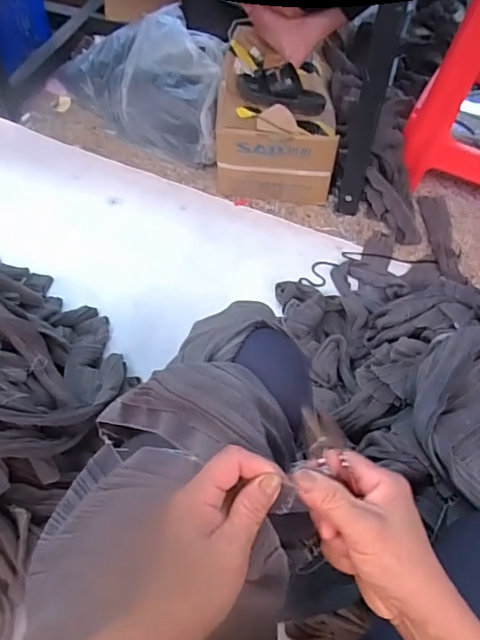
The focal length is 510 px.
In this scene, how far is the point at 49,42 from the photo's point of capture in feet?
5.205

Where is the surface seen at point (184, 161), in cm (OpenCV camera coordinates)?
(-14.7, -42.2, 136.9)

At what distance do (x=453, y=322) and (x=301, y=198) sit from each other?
0.556 metres

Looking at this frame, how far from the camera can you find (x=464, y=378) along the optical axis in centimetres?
77.9

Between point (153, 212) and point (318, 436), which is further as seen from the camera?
point (153, 212)

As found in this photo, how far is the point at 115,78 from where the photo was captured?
140.8 cm

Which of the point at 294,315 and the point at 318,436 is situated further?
the point at 294,315

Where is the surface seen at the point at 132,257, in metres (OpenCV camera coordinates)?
(-0.255, -0.148, 1.221)

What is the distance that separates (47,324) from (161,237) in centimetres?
38.4

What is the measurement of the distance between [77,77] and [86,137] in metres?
0.222

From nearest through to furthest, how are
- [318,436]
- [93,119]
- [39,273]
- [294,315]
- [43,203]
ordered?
[318,436] < [294,315] < [39,273] < [43,203] < [93,119]

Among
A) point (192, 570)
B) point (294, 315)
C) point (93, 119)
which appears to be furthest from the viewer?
point (93, 119)

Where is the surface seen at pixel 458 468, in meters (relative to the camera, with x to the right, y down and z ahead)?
(0.300, 0.204, 0.706)

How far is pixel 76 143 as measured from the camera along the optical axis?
4.701 ft

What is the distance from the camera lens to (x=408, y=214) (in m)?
1.292

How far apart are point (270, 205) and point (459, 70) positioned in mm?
523

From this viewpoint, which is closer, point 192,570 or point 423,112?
point 192,570

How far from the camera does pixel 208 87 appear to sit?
4.294 ft

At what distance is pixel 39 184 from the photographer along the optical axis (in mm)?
1346

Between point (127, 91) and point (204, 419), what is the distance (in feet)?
4.028

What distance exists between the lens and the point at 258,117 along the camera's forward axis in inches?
47.13

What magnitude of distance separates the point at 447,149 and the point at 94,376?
1013 mm

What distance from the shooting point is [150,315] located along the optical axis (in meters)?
1.127
